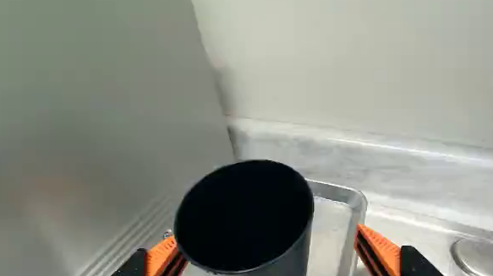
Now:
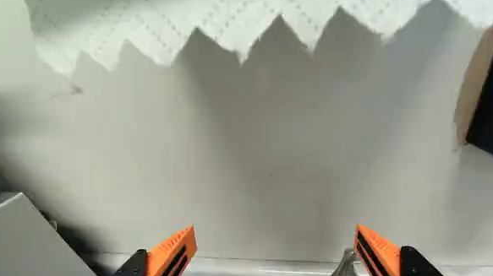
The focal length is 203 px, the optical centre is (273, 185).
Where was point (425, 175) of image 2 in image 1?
out of view
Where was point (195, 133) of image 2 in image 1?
out of view
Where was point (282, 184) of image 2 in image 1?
out of view
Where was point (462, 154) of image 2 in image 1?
out of view
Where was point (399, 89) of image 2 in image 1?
out of view
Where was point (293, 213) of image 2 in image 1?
out of view
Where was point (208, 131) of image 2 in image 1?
out of view
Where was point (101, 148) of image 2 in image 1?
out of view
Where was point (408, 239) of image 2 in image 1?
out of view
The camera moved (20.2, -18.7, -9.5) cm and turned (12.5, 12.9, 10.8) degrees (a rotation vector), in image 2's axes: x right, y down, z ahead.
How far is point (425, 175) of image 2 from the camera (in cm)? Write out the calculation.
Same point in image 1: out of view, so can't triangulate
Depth ≈ 28.0 cm
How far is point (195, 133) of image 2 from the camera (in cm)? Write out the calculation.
Same point in image 1: out of view, so can't triangulate
Depth ≈ 28.8 cm
